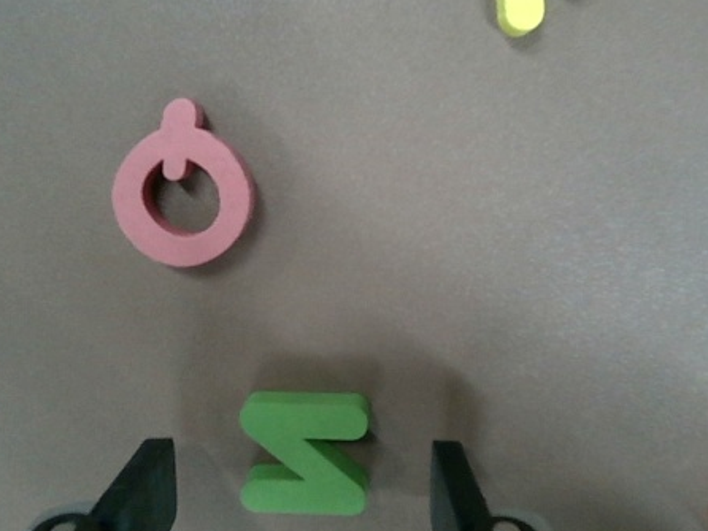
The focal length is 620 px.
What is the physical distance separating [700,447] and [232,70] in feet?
0.491

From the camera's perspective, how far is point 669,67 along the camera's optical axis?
0.142 meters

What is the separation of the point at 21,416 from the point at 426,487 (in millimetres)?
108

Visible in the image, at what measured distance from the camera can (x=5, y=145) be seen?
148 mm

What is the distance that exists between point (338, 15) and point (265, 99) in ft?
0.084

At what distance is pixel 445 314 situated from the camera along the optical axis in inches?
6.03

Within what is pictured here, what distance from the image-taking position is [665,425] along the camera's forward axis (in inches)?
6.17

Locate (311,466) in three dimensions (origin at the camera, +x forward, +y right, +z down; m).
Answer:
(0.153, -0.011, 0.050)

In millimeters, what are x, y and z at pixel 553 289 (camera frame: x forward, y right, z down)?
(151, 48, 6)

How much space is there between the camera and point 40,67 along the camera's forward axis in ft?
0.475

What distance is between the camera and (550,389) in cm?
15.6

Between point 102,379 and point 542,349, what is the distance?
112 mm

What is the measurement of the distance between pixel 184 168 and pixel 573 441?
11.8 centimetres

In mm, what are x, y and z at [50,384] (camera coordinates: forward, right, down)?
(159, -80, 31)

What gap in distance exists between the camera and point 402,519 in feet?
0.535

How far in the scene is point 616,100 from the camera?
0.470 feet

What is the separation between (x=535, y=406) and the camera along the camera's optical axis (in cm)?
15.7

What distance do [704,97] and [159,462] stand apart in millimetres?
153
